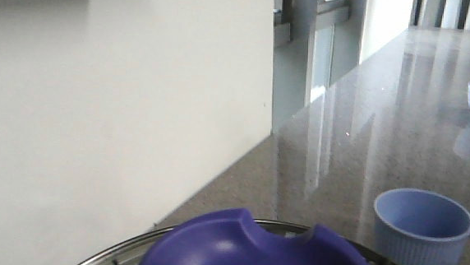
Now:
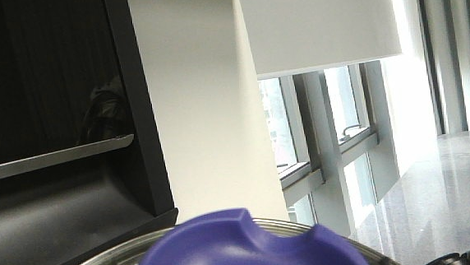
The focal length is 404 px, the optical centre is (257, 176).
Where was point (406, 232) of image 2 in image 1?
[383, 100]
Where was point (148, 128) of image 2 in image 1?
out of view
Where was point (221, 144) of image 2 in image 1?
out of view
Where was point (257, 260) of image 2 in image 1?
moved
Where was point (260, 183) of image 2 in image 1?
out of view
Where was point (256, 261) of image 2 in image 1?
moved
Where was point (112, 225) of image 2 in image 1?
out of view
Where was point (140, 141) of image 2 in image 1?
out of view
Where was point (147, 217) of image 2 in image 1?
out of view
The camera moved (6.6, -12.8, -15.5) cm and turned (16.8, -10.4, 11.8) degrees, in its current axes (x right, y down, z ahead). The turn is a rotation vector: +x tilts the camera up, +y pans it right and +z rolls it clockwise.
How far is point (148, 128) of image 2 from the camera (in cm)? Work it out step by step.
Same point in image 1: out of view, so can't triangulate
Depth ~ 48.7 cm
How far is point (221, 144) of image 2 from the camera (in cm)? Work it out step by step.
Same point in image 1: out of view, so can't triangulate
Depth ~ 71.7 cm
